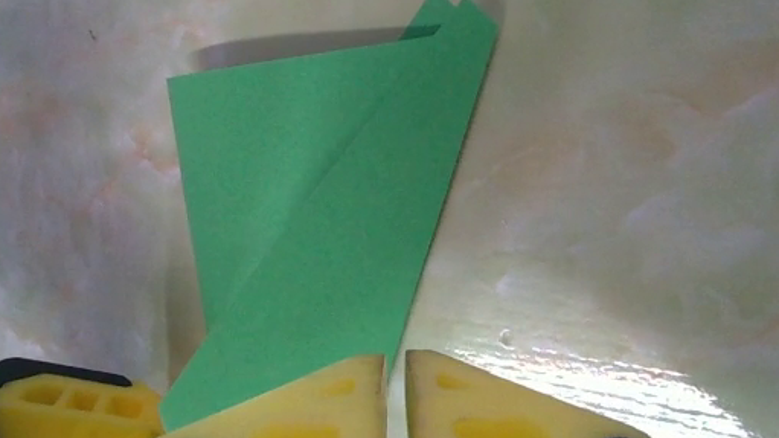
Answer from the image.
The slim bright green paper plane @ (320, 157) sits 2.3 in from the gripper's fingertips.
